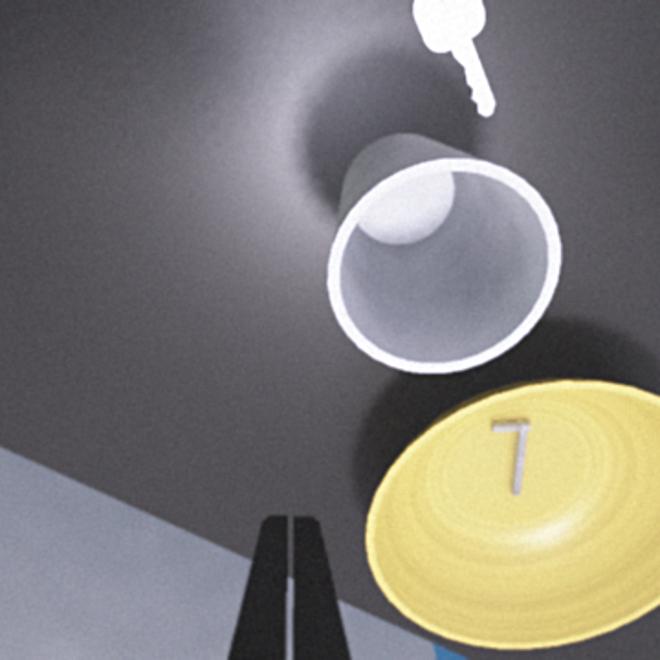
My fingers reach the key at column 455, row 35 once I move 5.8 cm right, 6.4 cm up and 17.7 cm forward.
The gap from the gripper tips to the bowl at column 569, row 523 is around 27.8 cm.
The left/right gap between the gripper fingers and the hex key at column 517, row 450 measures 10.7 cm right.
